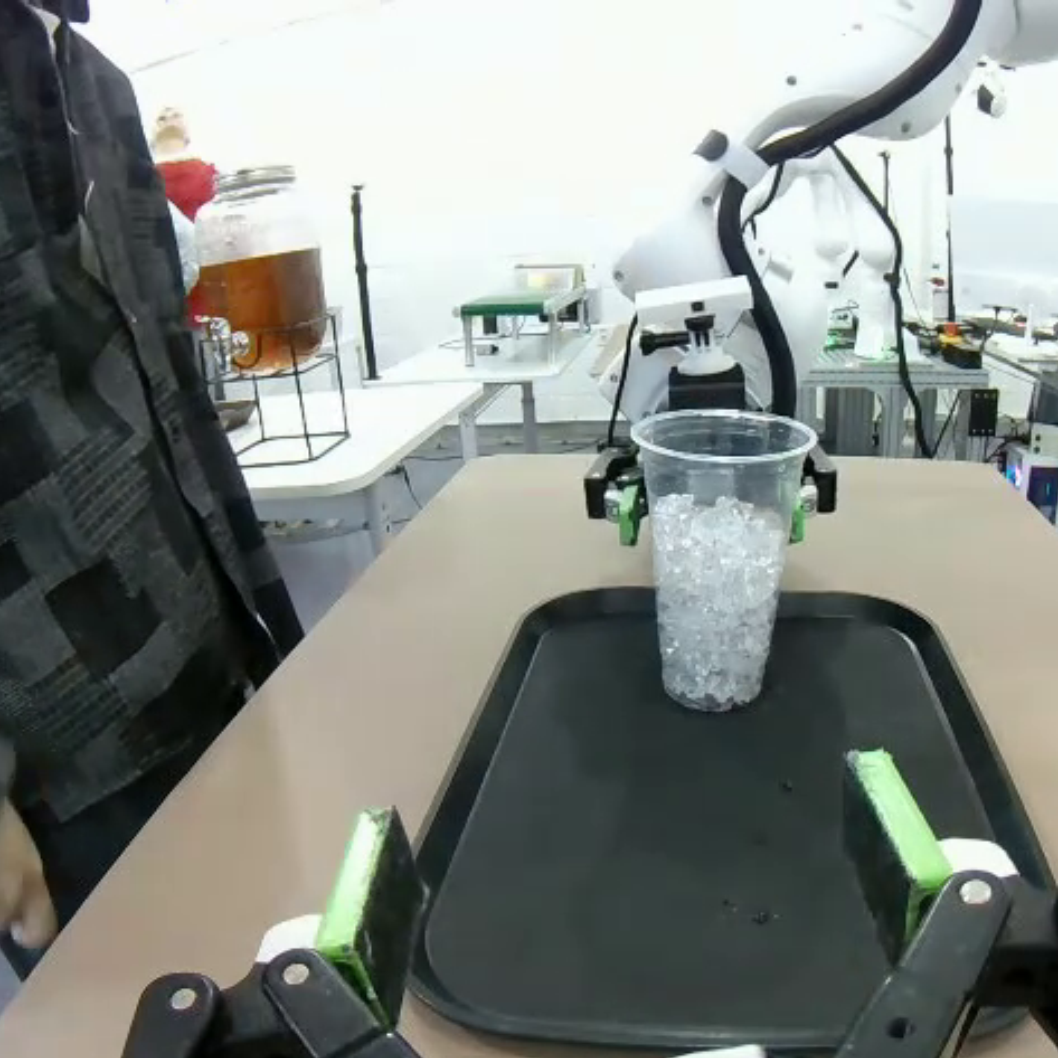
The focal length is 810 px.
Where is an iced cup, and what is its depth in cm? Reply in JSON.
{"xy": [721, 468], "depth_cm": 36.5}
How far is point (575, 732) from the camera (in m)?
0.418
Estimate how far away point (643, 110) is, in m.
3.277
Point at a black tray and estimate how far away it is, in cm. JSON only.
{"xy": [636, 871], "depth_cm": 32.6}
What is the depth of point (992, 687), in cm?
44.3
